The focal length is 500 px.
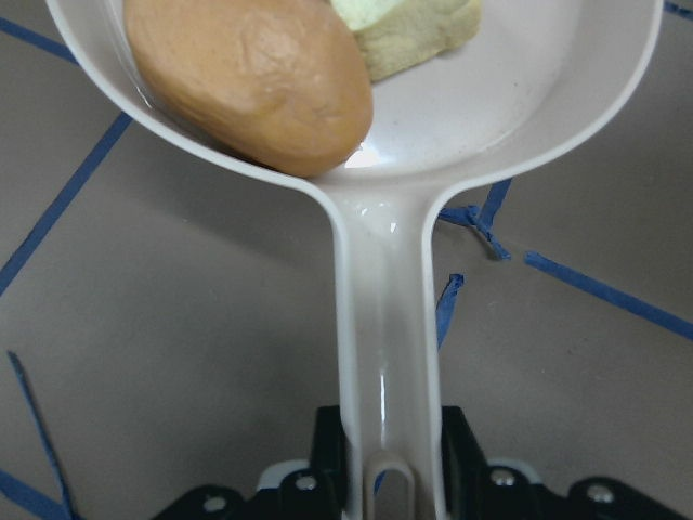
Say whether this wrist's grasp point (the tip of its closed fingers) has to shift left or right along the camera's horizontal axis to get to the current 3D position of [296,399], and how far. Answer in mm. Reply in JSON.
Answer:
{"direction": "left", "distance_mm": 41}

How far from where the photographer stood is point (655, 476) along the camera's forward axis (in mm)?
263

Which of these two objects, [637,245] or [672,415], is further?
[637,245]

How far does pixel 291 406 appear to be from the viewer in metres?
0.270

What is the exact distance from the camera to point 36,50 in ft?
1.135

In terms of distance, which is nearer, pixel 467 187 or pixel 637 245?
pixel 467 187

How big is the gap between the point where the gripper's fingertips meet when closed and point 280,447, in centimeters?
12.0

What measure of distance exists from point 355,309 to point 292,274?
0.154 m

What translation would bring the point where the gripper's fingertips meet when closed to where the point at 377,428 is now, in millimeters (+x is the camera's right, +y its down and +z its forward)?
(-5, -11, -19)

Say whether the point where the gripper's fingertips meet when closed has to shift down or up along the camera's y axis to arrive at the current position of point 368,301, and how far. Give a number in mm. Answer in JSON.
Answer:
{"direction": "up", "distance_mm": 46}

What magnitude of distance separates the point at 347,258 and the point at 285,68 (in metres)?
0.067

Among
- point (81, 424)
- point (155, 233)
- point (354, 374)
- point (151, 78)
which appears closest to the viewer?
point (354, 374)

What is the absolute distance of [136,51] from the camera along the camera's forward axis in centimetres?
16.5

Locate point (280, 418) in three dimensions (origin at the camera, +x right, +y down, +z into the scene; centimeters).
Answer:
(-3.6, 8.3, 26.7)

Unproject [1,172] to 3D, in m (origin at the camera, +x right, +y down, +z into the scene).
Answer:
(-0.217, -0.056, 0.313)

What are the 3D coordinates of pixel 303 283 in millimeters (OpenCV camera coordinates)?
(-27, 12, 294)

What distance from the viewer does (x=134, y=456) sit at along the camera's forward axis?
10.19 inches

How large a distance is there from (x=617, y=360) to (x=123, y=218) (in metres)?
0.301

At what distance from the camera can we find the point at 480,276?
0.981 feet

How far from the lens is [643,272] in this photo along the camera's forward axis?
0.303 metres

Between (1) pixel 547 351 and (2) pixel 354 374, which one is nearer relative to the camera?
(2) pixel 354 374

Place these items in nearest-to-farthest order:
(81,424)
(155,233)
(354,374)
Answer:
(354,374) → (81,424) → (155,233)

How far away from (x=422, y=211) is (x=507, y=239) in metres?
0.175

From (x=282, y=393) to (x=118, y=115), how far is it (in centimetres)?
21.2

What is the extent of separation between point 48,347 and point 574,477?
292 millimetres

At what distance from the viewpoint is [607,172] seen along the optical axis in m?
0.327

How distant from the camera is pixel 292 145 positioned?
16.9 centimetres
